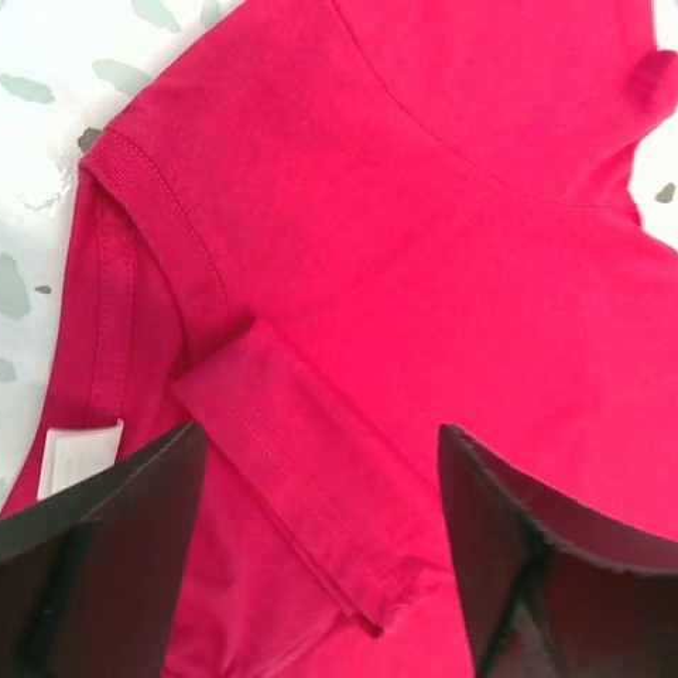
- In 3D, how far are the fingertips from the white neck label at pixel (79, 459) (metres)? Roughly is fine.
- approx. 0.10 metres
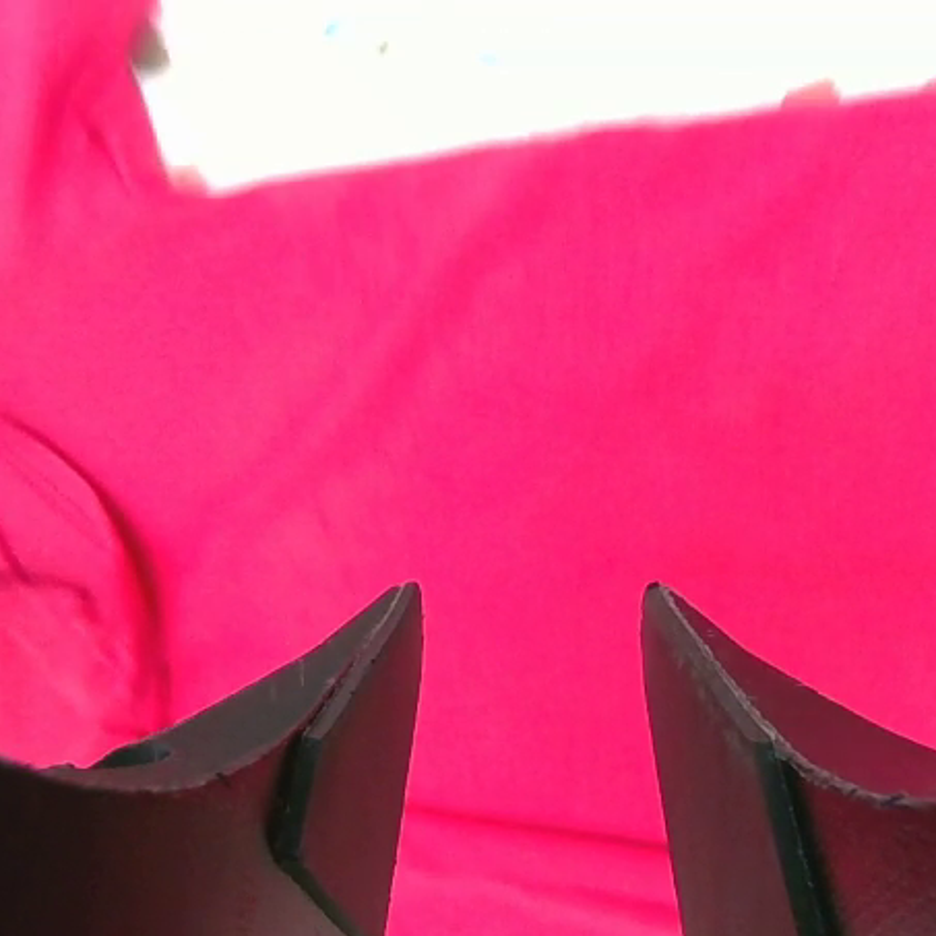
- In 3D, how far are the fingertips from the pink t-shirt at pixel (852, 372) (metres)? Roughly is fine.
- approx. 0.12 metres
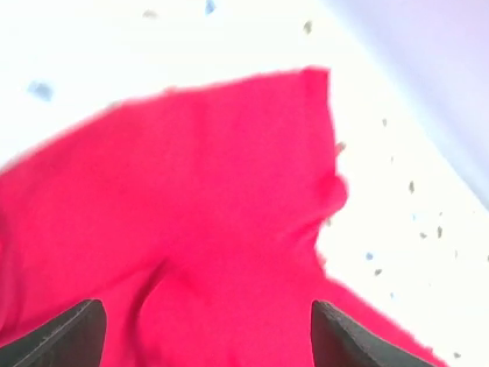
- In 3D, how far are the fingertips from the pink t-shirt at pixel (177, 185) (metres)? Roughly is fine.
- approx. 0.21 metres
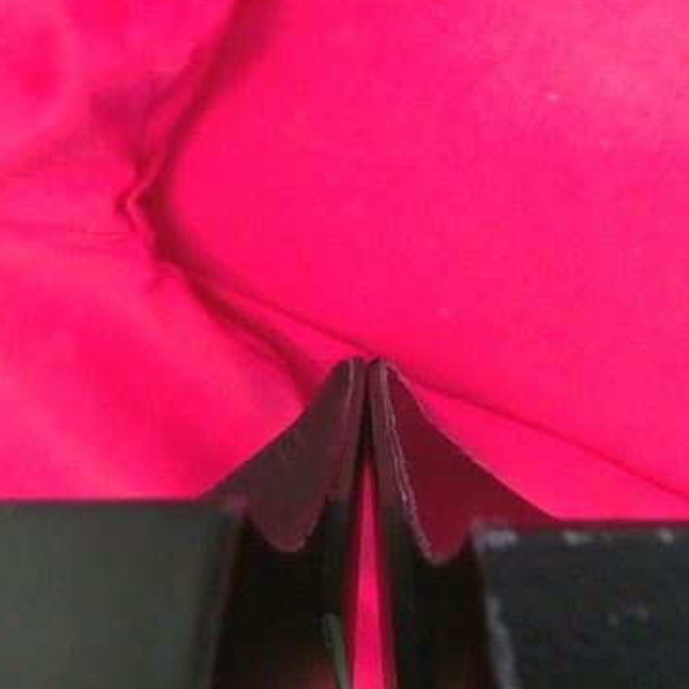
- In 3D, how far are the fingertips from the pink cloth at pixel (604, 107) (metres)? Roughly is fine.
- approx. 0.07 metres
